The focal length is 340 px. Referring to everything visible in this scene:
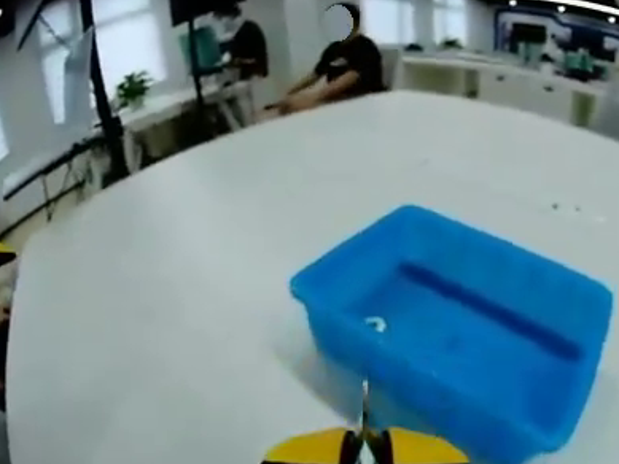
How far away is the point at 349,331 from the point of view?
175 millimetres

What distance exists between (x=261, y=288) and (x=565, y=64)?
5240mm

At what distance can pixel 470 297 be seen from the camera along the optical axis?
230mm

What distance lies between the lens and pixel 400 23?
4242mm

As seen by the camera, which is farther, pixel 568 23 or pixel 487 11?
pixel 487 11

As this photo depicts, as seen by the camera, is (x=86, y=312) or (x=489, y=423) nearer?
(x=489, y=423)

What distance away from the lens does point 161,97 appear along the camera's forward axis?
2611 millimetres

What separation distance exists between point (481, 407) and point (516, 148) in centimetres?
54.0

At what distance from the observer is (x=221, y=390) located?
0.661ft

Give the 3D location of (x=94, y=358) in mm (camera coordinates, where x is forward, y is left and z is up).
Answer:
(237, 194, -102)

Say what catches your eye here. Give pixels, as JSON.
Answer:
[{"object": "tweezers", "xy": [365, 409]}]

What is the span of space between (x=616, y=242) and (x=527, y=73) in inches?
92.40

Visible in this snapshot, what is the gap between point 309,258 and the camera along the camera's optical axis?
311 millimetres

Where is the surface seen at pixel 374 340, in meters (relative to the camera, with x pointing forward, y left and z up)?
(0.161, -0.032, -0.055)

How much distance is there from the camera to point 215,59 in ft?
5.003

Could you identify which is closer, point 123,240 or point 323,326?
point 323,326

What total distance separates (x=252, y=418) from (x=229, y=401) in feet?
0.070

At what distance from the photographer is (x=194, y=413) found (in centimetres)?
18.7
